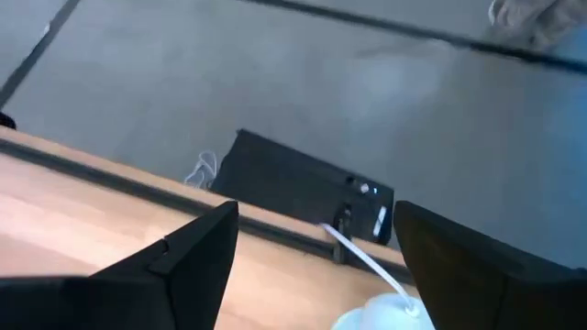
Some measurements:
Estimate the camera's range to the spot at pixel x=14, y=91.
1.47 meters
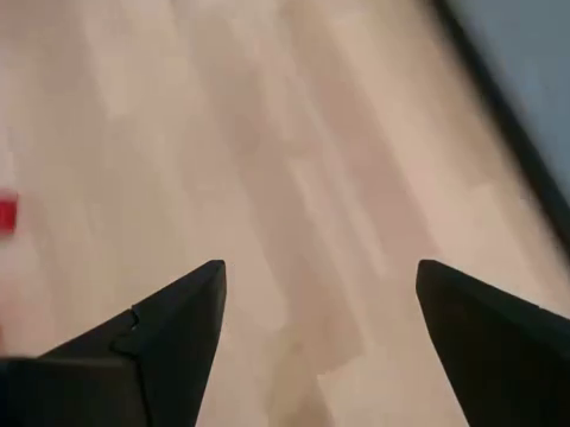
Estimate the camera's range to the spot at pixel x=536, y=267.
0.34 meters
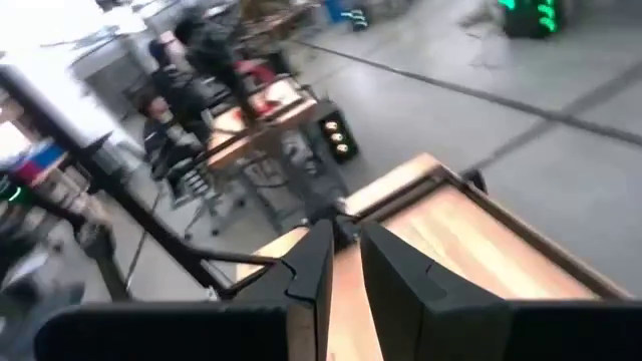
Estimate the camera's range to the spot at pixel x=365, y=207.
1.02 meters
